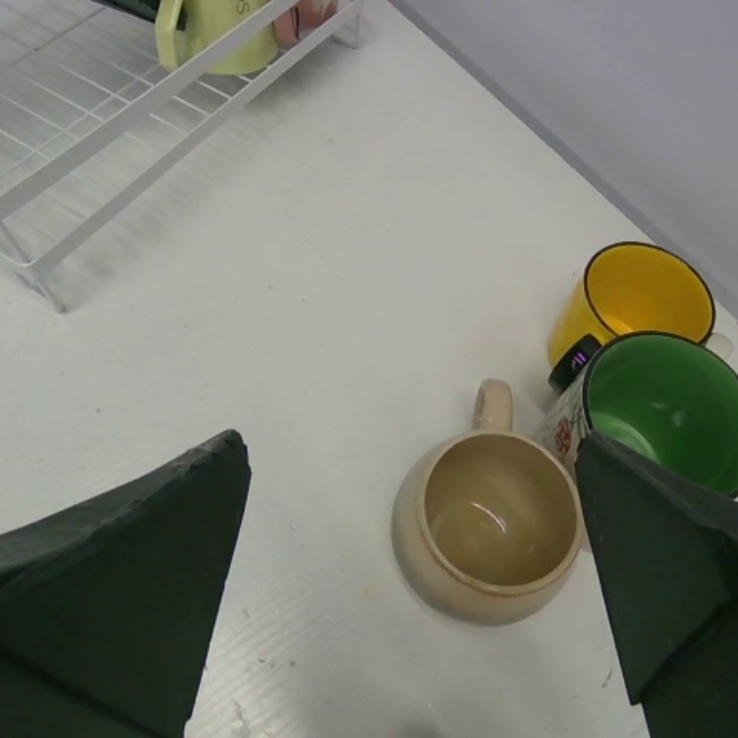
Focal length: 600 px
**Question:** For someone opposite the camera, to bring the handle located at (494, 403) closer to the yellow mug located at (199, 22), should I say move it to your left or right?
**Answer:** right

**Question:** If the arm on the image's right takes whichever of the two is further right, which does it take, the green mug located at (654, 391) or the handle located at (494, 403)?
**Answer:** the green mug

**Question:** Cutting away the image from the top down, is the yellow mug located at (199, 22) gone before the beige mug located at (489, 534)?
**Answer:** yes

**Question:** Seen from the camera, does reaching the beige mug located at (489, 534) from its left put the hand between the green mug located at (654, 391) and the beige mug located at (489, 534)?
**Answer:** no

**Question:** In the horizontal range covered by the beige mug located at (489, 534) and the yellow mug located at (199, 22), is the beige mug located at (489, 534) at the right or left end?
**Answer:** right

